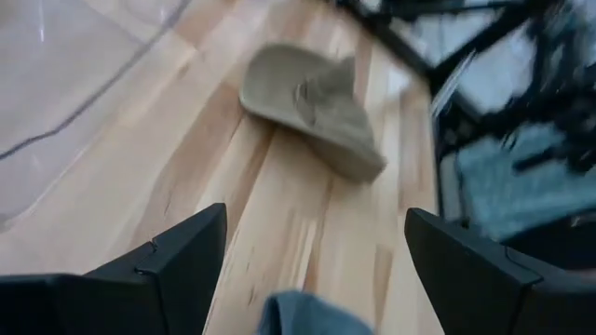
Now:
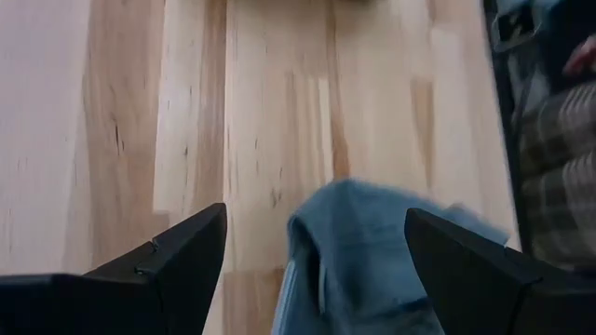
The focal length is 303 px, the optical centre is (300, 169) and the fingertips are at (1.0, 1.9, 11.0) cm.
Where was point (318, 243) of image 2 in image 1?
[282, 326]
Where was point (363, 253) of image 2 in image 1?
out of view
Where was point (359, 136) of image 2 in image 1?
[329, 272]
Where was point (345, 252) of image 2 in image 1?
out of view
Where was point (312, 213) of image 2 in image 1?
[284, 301]
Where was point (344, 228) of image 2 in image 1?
[299, 332]
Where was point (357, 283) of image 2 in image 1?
out of view
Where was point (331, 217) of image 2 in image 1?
[293, 318]
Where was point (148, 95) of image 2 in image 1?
[198, 187]
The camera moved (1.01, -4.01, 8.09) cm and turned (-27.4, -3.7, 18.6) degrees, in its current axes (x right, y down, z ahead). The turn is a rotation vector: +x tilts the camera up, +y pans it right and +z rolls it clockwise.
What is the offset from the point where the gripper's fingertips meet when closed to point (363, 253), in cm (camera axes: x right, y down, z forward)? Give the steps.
Same point in image 1: out of view, so can't triangulate
Depth ~ 20.5 cm
Right of the camera = (x - centre x) * depth / focal length = (363 - 300) * 20.5 / 303 = 4.3 cm
Down from the camera = (y - centre y) * depth / focal length = (253 - 169) * 20.5 / 303 = 5.7 cm
From the fingertips = (right, down, depth) - fingertips = (4.3, 5.7, 20.5) - (1.0, 1.9, 11.0) = (3.3, 3.8, 9.5) cm
Between the fingers? no
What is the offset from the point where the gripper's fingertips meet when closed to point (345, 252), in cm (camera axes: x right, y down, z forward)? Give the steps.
Same point in image 1: out of view, so can't triangulate
Depth ~ 20.2 cm
Right of the camera = (x - centre x) * depth / focal length = (345 - 300) * 20.2 / 303 = 3.0 cm
Down from the camera = (y - centre y) * depth / focal length = (252 - 169) * 20.2 / 303 = 5.5 cm
From the fingertips = (right, down, depth) - fingertips = (3.0, 5.5, 20.2) - (1.0, 1.9, 11.0) = (2.0, 3.6, 9.2) cm
Between the fingers? no
